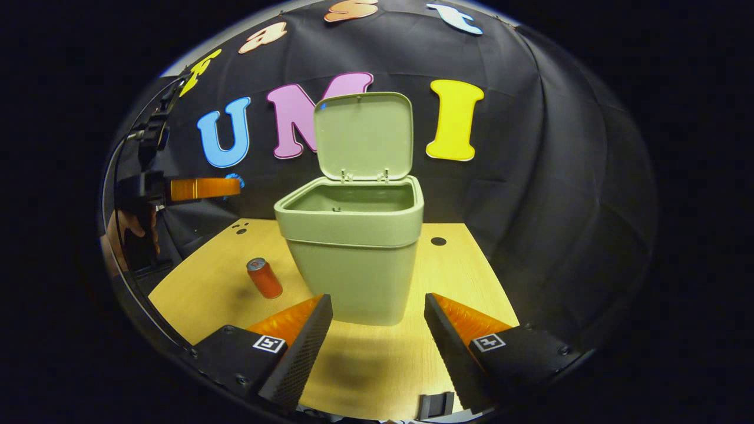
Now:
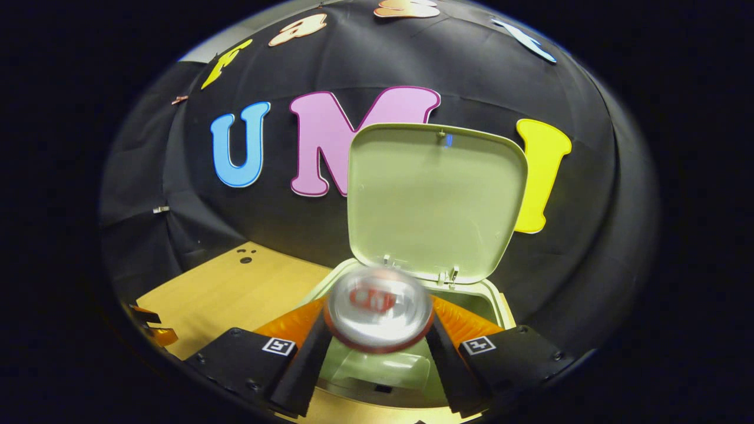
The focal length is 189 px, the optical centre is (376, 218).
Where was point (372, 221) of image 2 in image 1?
[332, 150]
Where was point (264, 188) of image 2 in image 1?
[251, 161]
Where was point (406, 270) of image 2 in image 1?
[356, 176]
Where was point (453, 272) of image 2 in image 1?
[385, 171]
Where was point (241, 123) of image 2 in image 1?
[227, 116]
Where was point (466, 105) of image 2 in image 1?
[393, 79]
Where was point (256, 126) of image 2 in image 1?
[240, 116]
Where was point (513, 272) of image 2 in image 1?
[465, 201]
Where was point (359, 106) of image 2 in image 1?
[317, 91]
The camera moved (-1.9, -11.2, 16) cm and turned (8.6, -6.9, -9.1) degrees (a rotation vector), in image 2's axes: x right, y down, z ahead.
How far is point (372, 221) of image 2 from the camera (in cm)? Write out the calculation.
In image 1: (332, 150)
Lens distortion: too large to triangulate
Depth ≈ 21.4 cm
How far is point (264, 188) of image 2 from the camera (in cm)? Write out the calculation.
In image 1: (251, 161)
Lens distortion: too large to triangulate
Depth ≈ 49.9 cm
